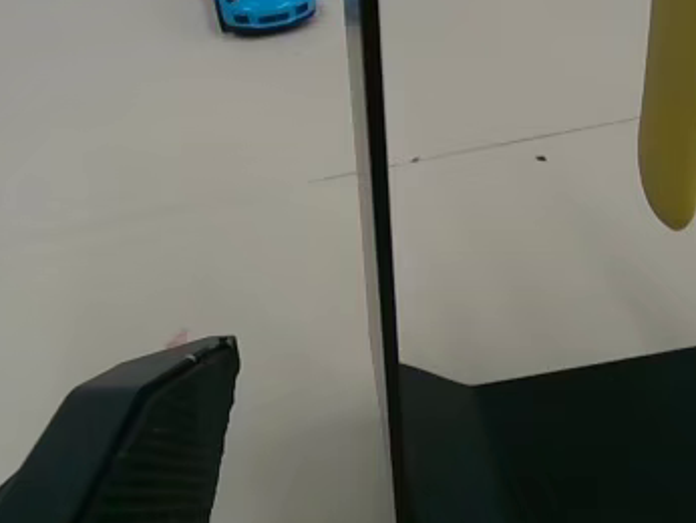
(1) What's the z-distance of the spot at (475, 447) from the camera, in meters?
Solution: That's 0.158 meters.
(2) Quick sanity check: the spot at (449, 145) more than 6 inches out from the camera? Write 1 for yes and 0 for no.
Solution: 1
